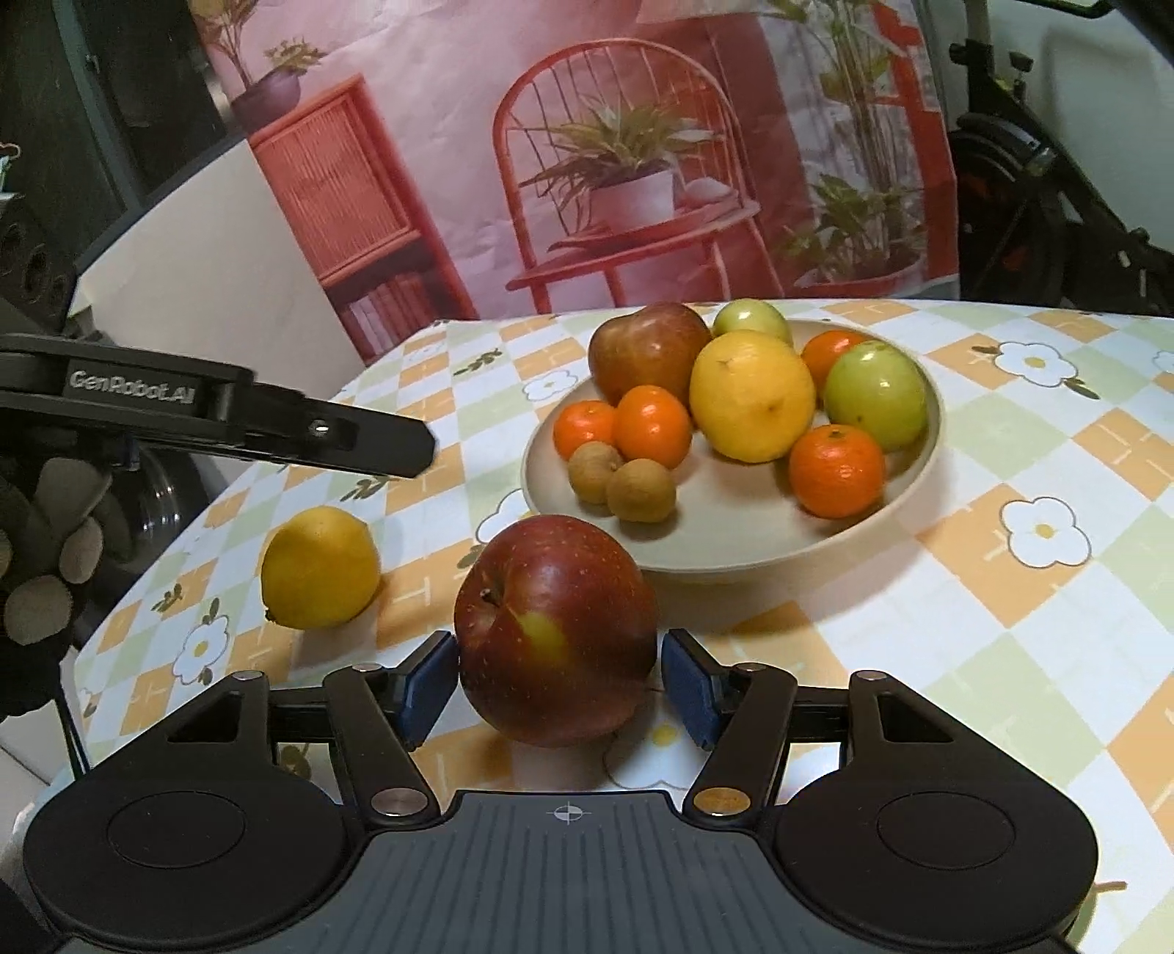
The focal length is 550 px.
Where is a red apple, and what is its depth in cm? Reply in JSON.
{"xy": [556, 610], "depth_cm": 11.9}
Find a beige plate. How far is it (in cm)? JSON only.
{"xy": [739, 518], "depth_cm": 21.5}
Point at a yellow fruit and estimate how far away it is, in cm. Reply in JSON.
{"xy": [752, 392], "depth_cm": 19.7}
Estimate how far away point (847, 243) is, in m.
0.856
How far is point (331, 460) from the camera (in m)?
0.153
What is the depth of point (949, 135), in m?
0.734
